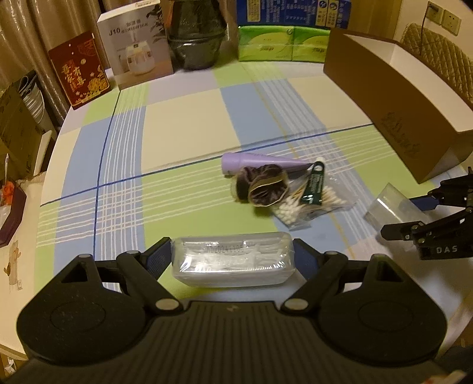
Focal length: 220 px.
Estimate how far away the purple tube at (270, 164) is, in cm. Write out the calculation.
Actual span: about 11.0 cm
Endpoints: (221, 164), (311, 164)
Span in pixels = 311 - 221 = 90 px
Distance = focal length * actual span / span in pixels = 220 * 11.0 / 90 = 26.9 cm
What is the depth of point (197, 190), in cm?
27.6
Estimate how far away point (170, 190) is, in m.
0.28
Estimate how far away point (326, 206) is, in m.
0.24
